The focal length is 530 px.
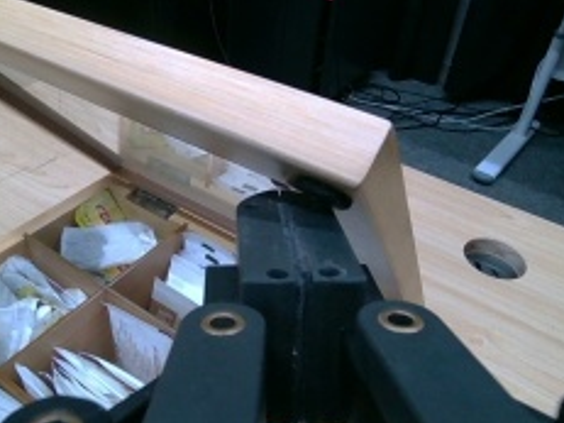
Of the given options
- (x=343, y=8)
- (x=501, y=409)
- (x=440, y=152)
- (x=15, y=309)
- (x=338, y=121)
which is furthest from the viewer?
(x=440, y=152)

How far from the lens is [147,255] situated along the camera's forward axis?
307mm

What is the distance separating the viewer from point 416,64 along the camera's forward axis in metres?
2.377

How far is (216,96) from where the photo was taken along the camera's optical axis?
0.297 ft

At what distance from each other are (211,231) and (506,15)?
83.99 inches

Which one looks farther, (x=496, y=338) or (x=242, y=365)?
(x=496, y=338)

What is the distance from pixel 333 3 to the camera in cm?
170.2

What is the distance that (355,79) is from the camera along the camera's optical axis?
7.220 ft

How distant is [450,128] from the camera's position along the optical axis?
82.64 inches

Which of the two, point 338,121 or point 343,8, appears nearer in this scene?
point 338,121

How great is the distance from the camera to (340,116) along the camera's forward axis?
0.087 m

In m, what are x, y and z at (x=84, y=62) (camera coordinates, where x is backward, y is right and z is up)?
(-0.100, -0.039, 0.029)

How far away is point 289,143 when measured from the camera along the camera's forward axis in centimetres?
8.6

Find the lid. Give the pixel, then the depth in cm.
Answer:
[86,55], 10.1 cm

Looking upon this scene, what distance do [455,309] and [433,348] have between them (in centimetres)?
36.2

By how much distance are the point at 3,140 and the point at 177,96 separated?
50.7cm

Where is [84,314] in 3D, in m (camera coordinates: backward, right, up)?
(-0.273, -0.104, -0.054)

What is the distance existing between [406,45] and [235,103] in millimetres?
2409
